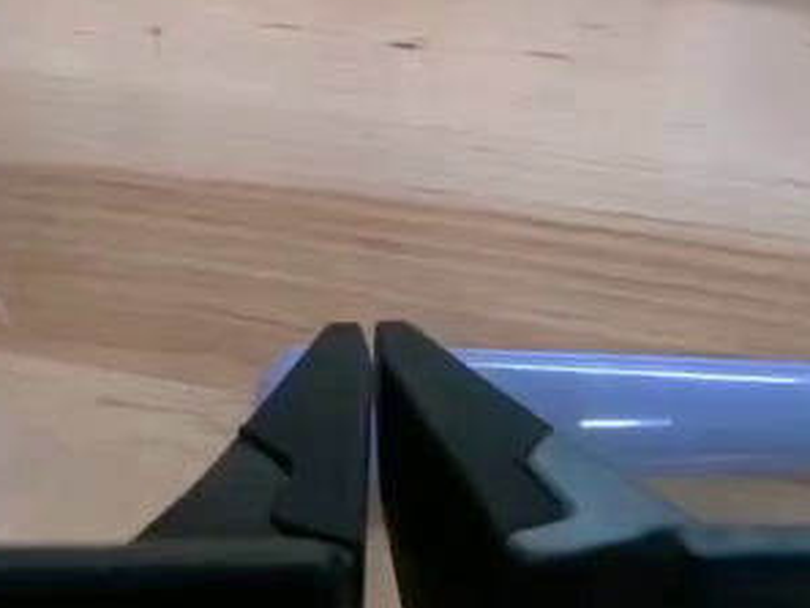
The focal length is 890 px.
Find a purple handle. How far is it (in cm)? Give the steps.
Position in the image: (672, 413)
Edge pixels: (690, 469), (694, 357)
Size in pixels = √((694 - 690)² + (469 - 357)²) = 112 px
Actual size ≈ 1.5 cm
Distance from the camera = focal length × actual size / size in pixels = 890 × 1.5 / 112 = 11.9 cm
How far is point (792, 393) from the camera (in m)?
0.121
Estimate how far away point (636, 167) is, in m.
0.140
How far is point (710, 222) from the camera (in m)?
0.138
